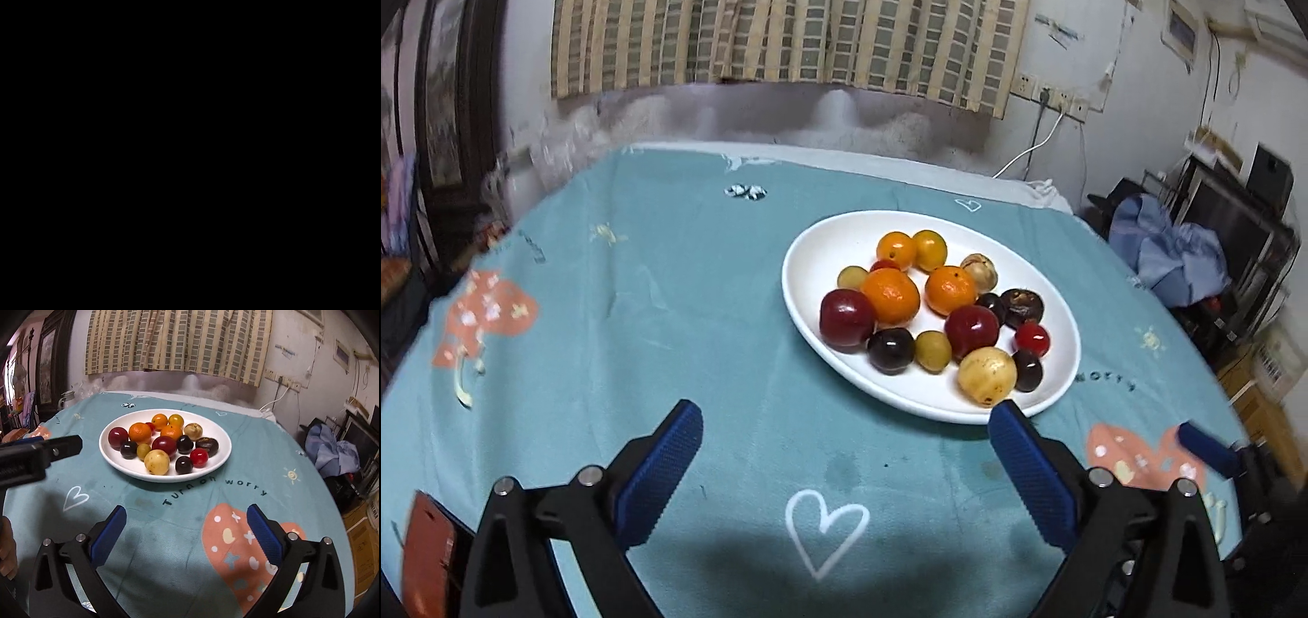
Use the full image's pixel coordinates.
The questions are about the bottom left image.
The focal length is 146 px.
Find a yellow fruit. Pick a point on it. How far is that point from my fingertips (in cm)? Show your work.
Where the fingertips would meet: at (188, 504), depth ≈ 12.9 cm
Yellow fruit: at (157, 462), depth ≈ 19.5 cm
Forward = object depth - fingertip depth = 19.5 - 12.9 = 6.6 cm
Right of the fingertips ≈ -4.2 cm
Down from the fingertips ≈ -4.0 cm
Straight-line distance = √(forward² + right² + down²) = √(6.6² + (-4.2)² + (-4.0)²) = 8.8 cm
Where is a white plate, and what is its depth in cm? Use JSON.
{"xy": [224, 449], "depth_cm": 26.2}
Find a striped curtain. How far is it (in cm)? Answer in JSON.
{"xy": [177, 340], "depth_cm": 68.8}
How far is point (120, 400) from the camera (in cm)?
49.5
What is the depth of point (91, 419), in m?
0.35
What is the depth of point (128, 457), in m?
0.24
